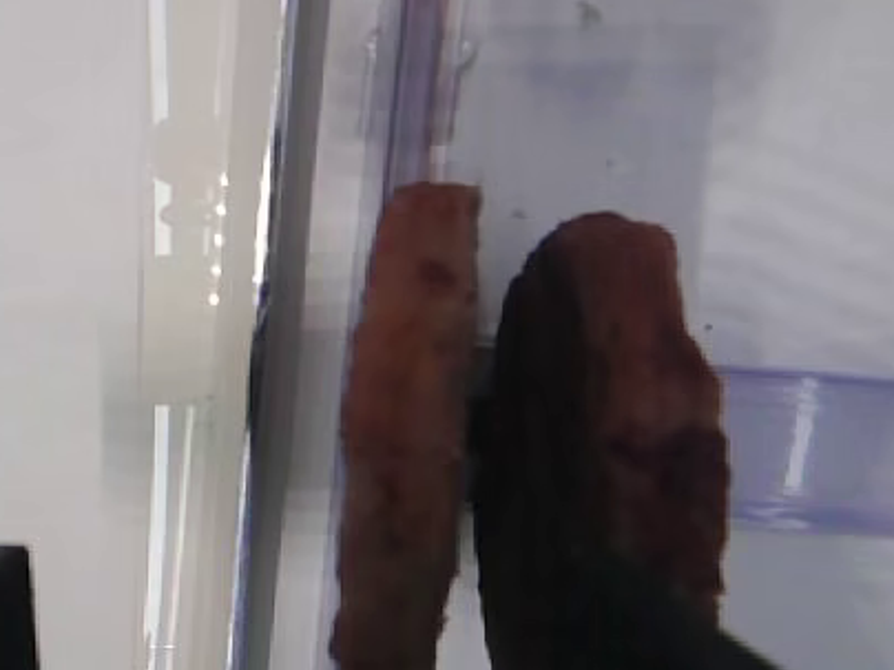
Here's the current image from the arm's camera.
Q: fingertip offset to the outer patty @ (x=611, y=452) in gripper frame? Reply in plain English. Estimate: 1.6 in to the right, 0.4 in up and 0.8 in forward.
